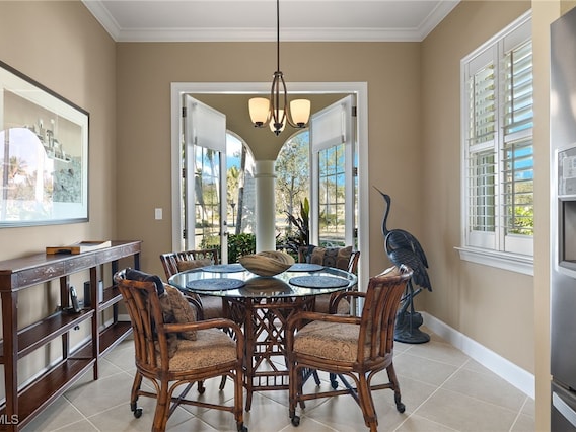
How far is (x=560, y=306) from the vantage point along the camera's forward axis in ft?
4.06

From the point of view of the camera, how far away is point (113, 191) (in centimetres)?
366

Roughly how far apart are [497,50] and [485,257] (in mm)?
1533

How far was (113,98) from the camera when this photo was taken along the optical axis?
367 cm

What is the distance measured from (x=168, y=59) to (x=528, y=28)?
123 inches

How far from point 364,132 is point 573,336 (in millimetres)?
2963

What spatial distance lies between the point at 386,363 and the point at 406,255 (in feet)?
4.86

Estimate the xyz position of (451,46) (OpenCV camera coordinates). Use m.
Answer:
(1.45, -1.51, 3.34)

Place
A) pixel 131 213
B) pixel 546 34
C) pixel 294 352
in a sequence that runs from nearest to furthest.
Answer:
pixel 546 34
pixel 294 352
pixel 131 213

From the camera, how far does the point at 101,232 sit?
339 centimetres

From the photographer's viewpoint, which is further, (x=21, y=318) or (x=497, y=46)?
(x=497, y=46)

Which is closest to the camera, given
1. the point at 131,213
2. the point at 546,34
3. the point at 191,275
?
the point at 546,34

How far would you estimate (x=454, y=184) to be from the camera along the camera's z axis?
3309 mm

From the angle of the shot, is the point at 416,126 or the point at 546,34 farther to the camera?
the point at 416,126

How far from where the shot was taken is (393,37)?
152 inches

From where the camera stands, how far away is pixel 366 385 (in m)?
1.91

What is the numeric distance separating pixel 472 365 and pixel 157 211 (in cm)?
314

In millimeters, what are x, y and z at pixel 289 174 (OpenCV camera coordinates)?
(26, -895, 8015)

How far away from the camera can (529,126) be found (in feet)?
8.04

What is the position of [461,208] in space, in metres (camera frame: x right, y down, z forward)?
(1.48, -0.07, 3.21)

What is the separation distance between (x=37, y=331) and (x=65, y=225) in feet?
2.81

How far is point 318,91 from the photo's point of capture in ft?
12.7

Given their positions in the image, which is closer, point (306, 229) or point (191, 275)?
point (191, 275)
